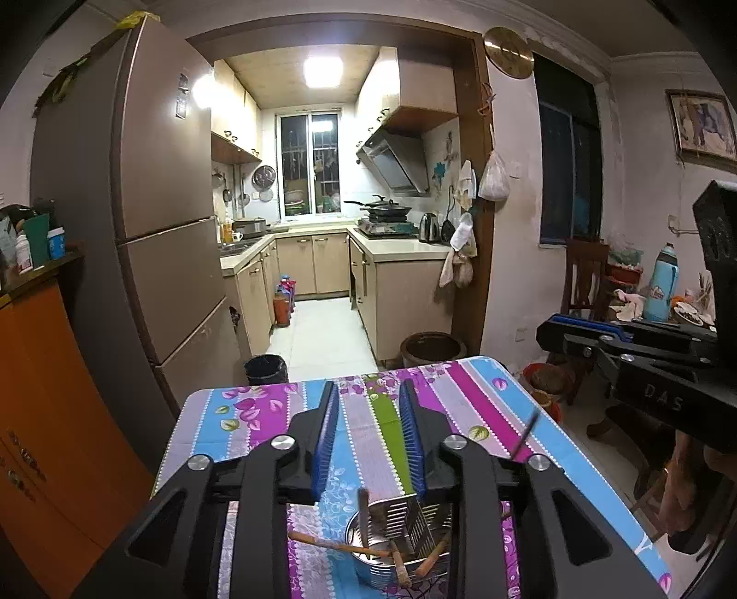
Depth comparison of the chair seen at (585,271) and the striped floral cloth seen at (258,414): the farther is the chair.
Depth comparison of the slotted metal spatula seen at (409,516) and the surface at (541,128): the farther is the surface at (541,128).
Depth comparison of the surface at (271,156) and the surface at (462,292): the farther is the surface at (271,156).
